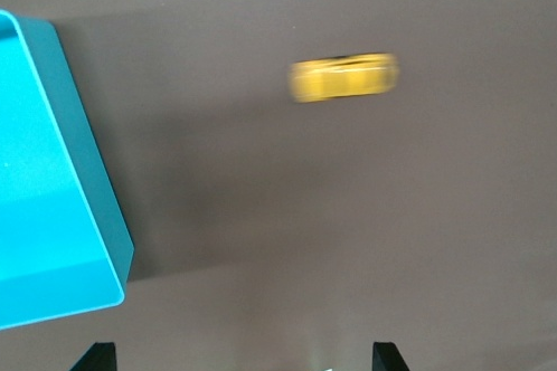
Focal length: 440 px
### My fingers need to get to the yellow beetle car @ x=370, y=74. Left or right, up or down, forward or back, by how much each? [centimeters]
right: 12.6, up: 16.4, forward: 36.7

